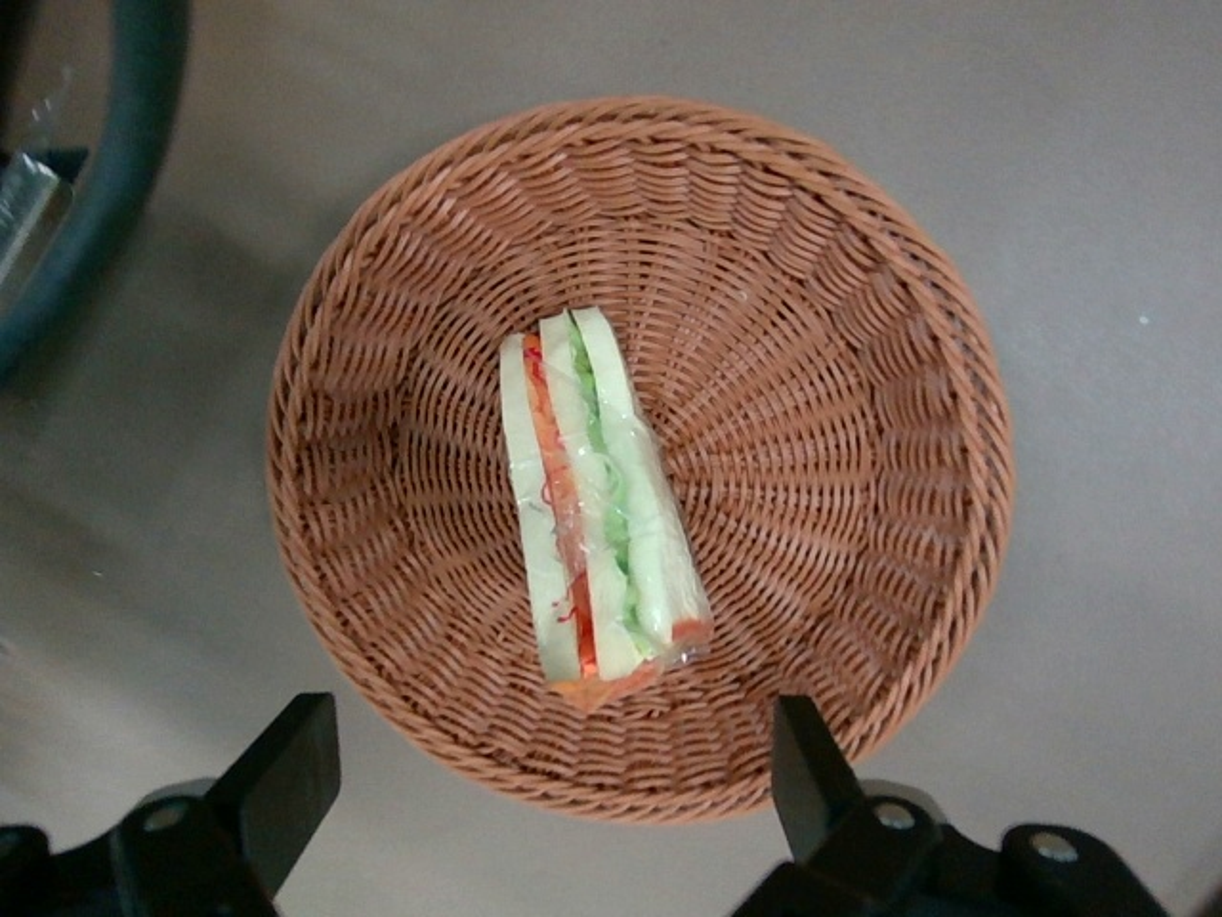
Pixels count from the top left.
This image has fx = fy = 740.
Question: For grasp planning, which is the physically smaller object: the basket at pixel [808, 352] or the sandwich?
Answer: The sandwich

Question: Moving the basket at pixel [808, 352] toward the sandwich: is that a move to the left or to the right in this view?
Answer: Left

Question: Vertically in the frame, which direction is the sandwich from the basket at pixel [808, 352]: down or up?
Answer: Down

